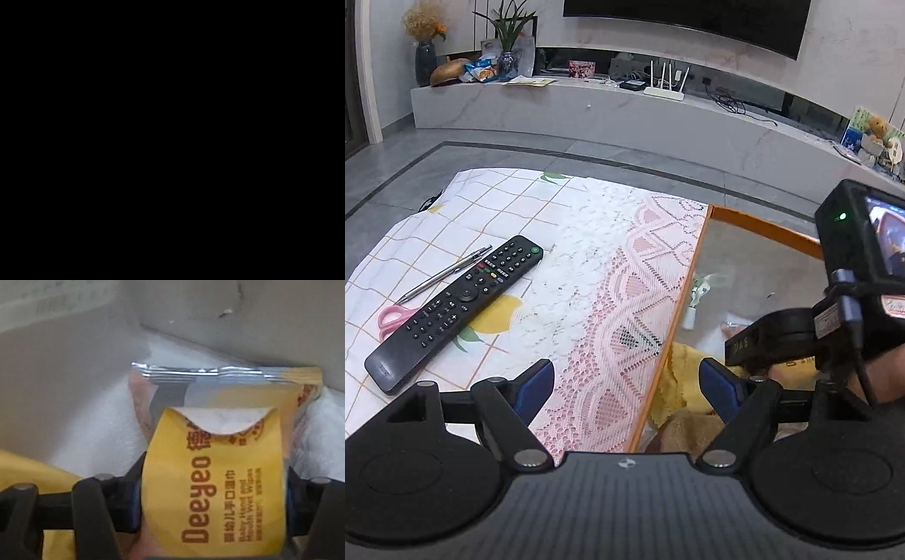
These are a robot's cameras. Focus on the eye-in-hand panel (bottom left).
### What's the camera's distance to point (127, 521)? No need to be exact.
4 inches.

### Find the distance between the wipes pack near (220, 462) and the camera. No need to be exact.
4 inches.

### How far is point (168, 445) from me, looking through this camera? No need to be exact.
4 inches.

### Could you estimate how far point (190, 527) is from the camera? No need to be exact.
4 inches.

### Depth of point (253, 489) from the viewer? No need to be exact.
4 inches.

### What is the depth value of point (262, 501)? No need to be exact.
4 inches.

